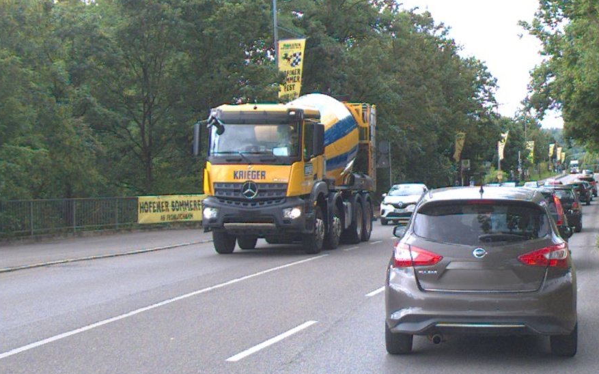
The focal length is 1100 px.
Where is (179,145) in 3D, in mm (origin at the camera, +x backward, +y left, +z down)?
(-52556, 5534, -1870)

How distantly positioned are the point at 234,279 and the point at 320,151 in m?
6.85

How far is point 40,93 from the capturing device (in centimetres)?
3739

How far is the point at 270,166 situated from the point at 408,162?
182 ft

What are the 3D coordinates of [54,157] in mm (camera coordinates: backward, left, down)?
(-37568, 8020, -942)

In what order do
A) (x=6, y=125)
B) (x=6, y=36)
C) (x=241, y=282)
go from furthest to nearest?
(x=6, y=36) → (x=6, y=125) → (x=241, y=282)

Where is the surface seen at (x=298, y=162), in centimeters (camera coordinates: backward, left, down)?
(-2451, 1, -53)

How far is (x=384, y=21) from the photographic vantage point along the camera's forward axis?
6935cm

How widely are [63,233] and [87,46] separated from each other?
879 cm

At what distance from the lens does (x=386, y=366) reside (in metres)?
9.54

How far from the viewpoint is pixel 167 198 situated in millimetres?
40049

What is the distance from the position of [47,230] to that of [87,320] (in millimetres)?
21725

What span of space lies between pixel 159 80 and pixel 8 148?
12.5m

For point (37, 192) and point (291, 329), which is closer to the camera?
point (291, 329)

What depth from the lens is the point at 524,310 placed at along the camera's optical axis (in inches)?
363

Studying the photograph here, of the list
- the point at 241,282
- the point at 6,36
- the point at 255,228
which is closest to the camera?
the point at 241,282

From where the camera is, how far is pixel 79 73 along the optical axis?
1607 inches

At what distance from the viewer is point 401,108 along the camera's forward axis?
2665 inches

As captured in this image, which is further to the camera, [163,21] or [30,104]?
[163,21]

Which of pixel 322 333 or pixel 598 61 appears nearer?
pixel 322 333

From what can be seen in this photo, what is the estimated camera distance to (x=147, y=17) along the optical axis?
4347 cm

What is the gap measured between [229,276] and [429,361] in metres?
9.70

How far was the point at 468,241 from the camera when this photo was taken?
9431 mm
